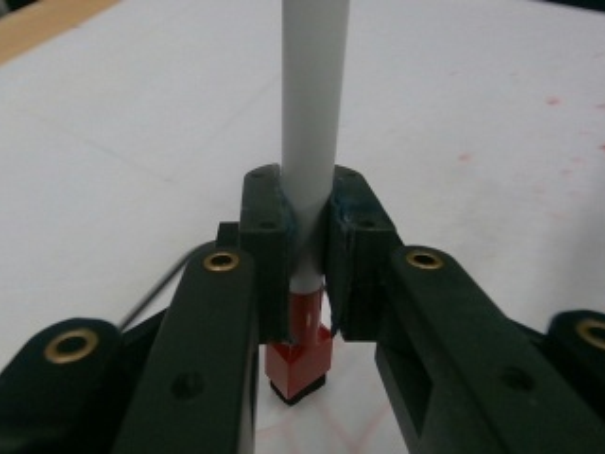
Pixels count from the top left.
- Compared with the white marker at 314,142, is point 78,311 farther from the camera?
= yep
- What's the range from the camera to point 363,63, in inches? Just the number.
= 10.0
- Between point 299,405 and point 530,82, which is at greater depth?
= point 530,82
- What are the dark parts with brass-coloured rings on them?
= The gripper's jaws
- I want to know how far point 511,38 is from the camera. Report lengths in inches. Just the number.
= 11.0
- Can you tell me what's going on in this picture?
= A black robotic gripper is holding a white, pen-like stick with a red end upright over a white surface with faint reddish marks.
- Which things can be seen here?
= A black gripper, a white stick with a red end, a red block-like piece, a dark cable and a white surface
